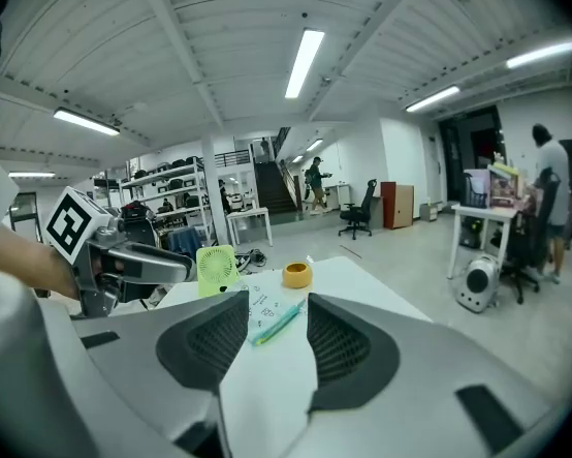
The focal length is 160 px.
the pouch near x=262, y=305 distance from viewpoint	38 centimeters
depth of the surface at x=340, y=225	384 centimeters
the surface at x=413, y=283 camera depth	139 centimeters
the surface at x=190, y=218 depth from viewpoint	296 centimeters
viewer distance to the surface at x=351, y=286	43 centimeters
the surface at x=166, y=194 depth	275 centimeters
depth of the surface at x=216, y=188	332 centimeters
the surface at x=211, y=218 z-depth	344 centimeters
